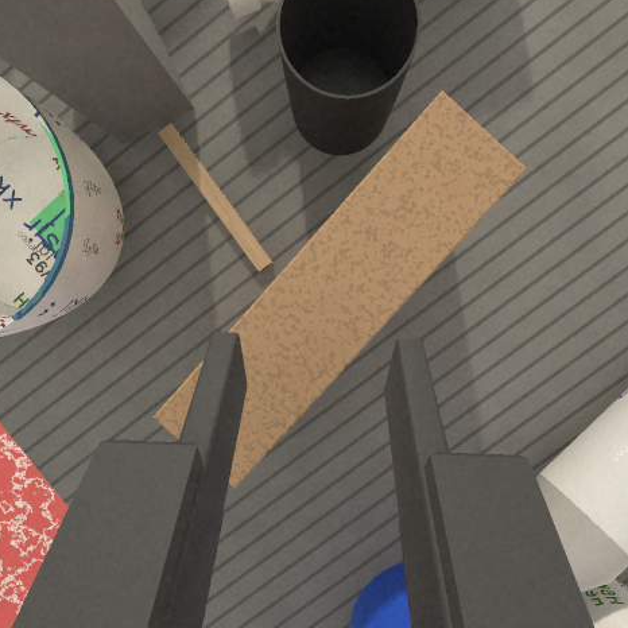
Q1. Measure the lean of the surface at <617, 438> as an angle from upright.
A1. roughly 20 deg

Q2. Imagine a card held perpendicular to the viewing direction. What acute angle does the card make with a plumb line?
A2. roughly 85 deg

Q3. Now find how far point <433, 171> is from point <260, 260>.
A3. roughly 10.0 cm

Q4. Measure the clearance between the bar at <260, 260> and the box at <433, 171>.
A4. roughly 1.4 cm

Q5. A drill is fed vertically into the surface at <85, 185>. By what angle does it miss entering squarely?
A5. roughly 88 deg

